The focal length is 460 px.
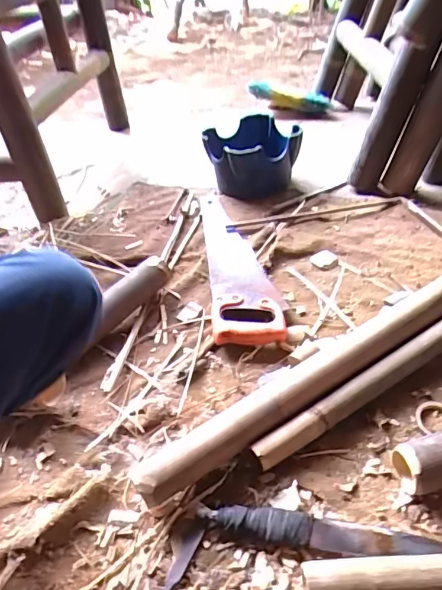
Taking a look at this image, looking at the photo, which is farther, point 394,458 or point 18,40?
point 18,40

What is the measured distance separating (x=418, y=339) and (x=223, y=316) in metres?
0.292

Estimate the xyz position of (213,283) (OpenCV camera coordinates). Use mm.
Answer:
(-14, -21, 831)

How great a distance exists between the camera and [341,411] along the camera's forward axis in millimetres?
595

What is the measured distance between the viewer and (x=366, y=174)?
1.039m

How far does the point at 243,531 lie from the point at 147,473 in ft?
0.406

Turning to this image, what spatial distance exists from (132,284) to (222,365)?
224mm

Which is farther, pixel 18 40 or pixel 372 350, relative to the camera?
pixel 18 40

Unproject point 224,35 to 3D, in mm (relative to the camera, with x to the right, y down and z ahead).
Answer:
(18, -1264, 2287)

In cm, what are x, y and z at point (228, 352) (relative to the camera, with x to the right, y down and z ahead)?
(1.2, 8.9, 71.3)

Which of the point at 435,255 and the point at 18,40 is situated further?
the point at 18,40

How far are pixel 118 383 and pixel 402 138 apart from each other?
29.89 inches

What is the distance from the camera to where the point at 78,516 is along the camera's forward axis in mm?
541

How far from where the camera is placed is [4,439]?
63.2 cm

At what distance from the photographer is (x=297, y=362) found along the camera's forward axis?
644 mm

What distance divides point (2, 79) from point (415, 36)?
0.725 metres

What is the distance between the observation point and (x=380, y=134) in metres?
0.973

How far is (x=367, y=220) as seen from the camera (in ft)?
3.095

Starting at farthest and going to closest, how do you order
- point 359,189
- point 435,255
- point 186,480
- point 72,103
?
point 72,103 → point 359,189 → point 435,255 → point 186,480

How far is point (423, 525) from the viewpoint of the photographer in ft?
1.649

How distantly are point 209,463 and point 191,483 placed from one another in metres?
0.034

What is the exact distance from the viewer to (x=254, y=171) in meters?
1.023

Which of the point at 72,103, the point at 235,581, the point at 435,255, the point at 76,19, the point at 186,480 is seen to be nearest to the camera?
the point at 235,581
